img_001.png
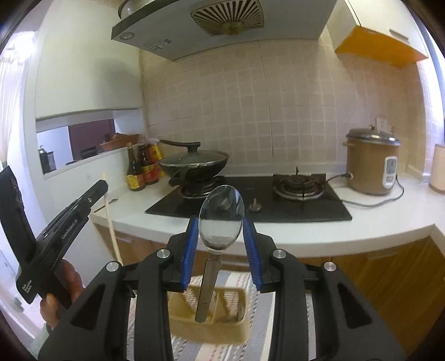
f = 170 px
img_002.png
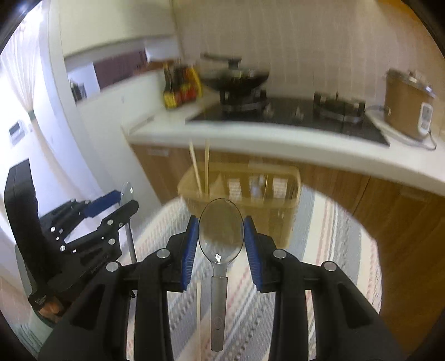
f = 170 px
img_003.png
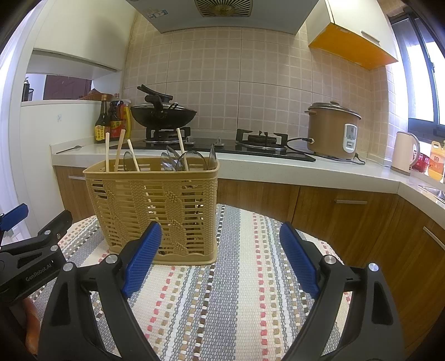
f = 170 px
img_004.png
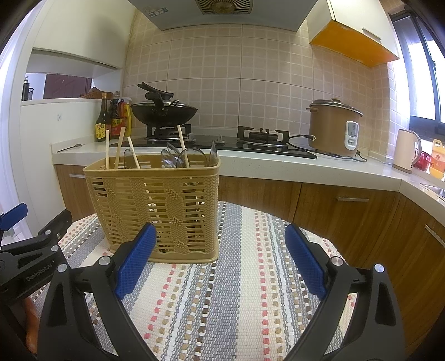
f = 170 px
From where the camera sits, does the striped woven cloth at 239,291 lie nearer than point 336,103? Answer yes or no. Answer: Yes.
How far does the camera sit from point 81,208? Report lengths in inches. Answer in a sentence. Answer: Point 81,208 is at a depth of 22.2in.
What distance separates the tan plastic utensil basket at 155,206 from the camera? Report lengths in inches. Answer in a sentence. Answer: The camera depth at the tan plastic utensil basket at 155,206 is 7.6in.
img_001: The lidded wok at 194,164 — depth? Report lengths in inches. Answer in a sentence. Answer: The range from the camera to the lidded wok at 194,164 is 23.7in.
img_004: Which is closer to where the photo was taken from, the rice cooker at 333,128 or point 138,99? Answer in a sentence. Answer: Weighing the rice cooker at 333,128 against point 138,99 for camera distance, the nearer is the rice cooker at 333,128.
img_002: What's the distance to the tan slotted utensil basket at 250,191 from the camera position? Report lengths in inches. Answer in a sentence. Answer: The camera sees the tan slotted utensil basket at 250,191 at a depth of 12.1in.
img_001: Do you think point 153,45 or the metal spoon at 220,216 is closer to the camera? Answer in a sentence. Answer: Checking point 153,45 against the metal spoon at 220,216, the one with less depth is the metal spoon at 220,216.
